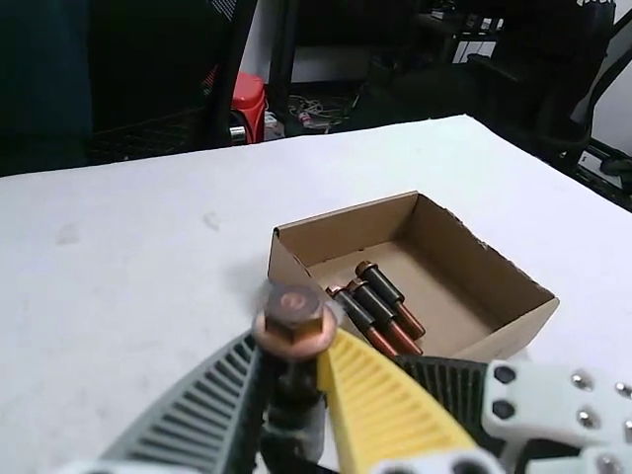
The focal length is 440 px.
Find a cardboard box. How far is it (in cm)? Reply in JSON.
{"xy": [481, 310], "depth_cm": 36.6}
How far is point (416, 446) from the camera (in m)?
0.07
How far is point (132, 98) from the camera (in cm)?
60.7
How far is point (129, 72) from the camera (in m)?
0.57
